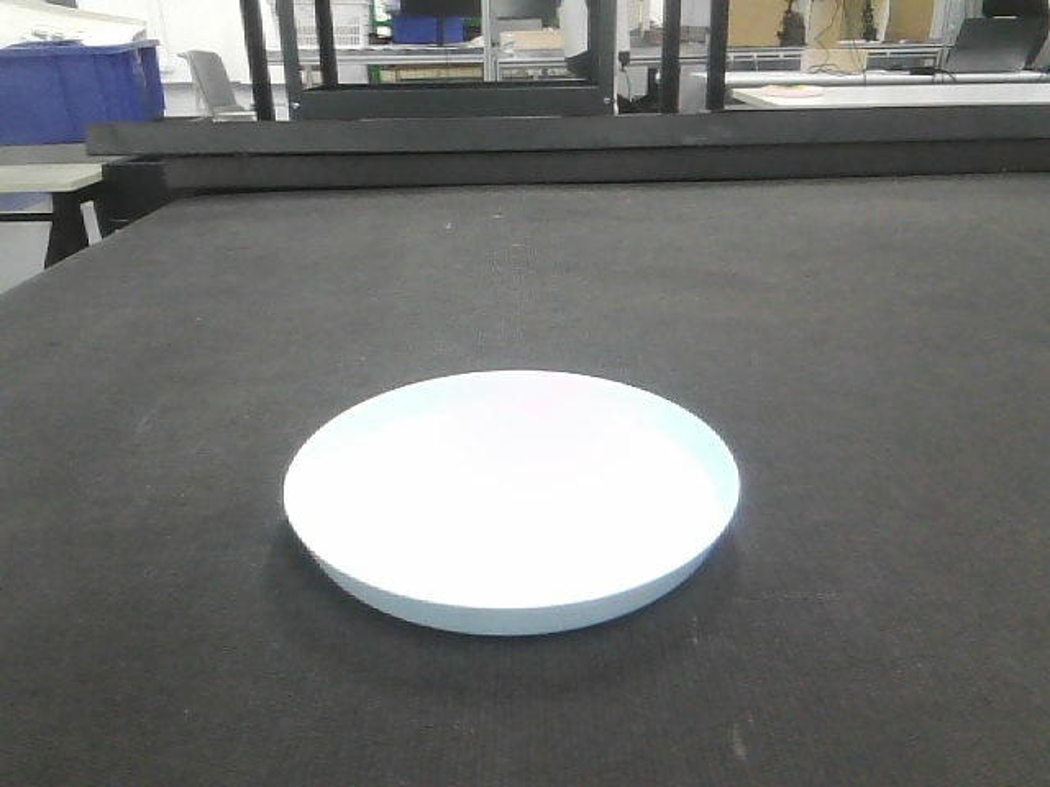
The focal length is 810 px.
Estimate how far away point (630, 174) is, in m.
1.005
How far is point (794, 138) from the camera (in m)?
0.983
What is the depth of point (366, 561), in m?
0.306
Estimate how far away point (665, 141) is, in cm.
98.2
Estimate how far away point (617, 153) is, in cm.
98.9
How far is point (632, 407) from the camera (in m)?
0.397
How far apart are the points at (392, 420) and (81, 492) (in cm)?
14.2
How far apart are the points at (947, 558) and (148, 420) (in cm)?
38.6
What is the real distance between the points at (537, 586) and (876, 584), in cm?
12.4
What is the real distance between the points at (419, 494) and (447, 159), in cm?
74.0
